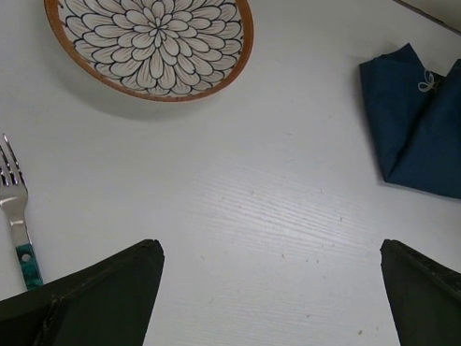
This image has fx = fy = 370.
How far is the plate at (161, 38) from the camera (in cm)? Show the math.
Physical size ≈ 19.3 cm
Edge pixels: (58, 39), (252, 39)
Apparent size = 252 - 58 = 194 px
Depth = focal length * physical size / apparent size = 370 * 19.3 / 194 = 36.8 cm
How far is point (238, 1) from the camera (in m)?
0.42
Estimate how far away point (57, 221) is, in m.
0.34
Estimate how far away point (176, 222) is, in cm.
37.7
